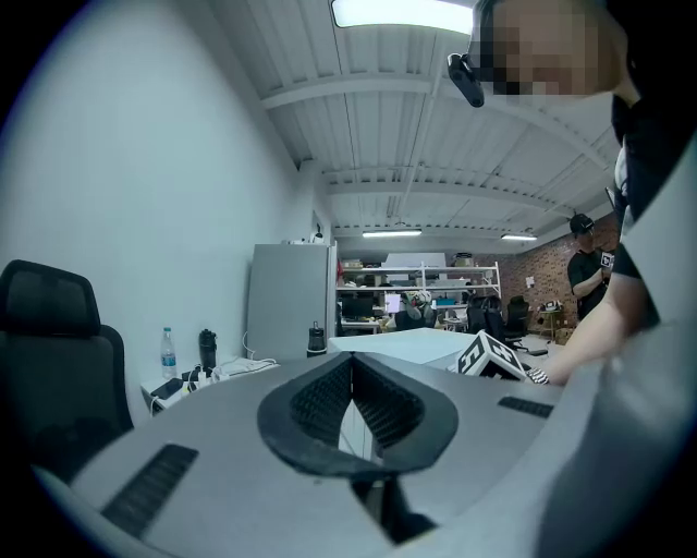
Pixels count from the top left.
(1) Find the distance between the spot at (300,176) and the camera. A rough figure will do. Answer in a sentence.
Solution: That's 1.8 m.
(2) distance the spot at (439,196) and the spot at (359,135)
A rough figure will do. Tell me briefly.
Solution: About 1.8 m.
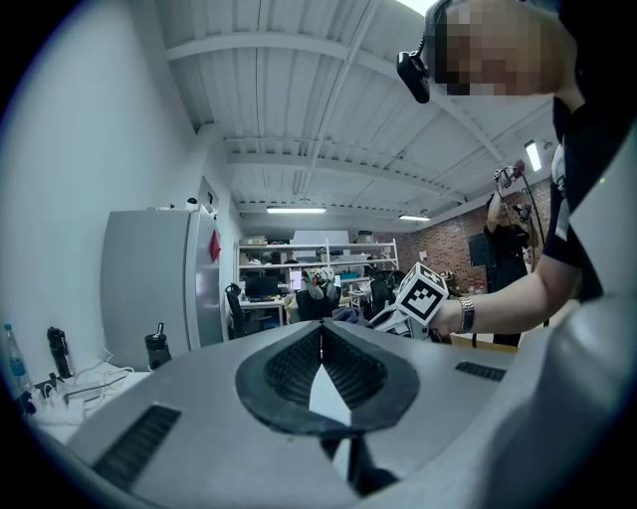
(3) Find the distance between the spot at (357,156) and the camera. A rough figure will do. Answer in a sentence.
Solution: That's 2.1 m.
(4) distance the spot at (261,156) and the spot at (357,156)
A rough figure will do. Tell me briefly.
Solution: About 1.4 m.
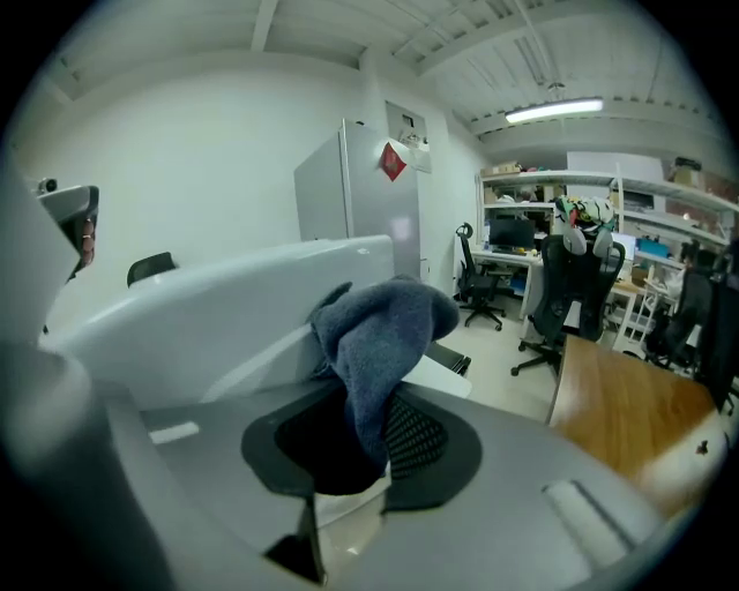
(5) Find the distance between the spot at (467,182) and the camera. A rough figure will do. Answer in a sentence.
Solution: That's 2.0 m.
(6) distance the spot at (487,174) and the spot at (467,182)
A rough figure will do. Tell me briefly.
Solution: About 0.4 m.
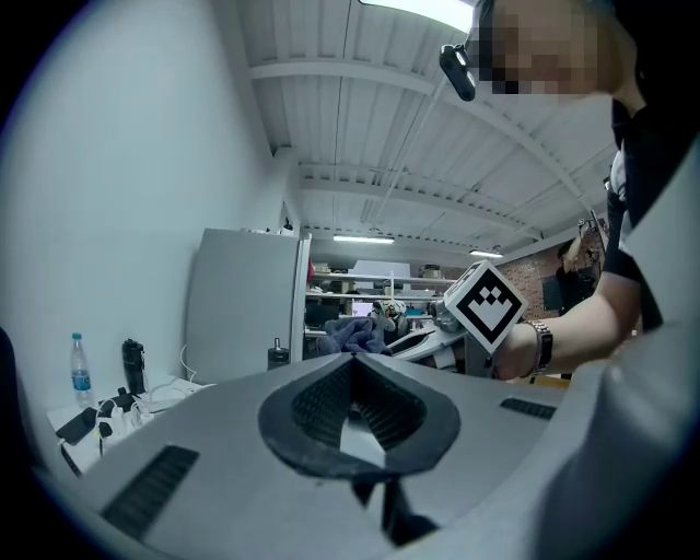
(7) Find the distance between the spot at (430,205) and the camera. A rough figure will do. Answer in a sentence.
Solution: That's 2.3 m.
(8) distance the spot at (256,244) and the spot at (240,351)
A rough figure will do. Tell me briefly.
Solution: About 0.5 m.
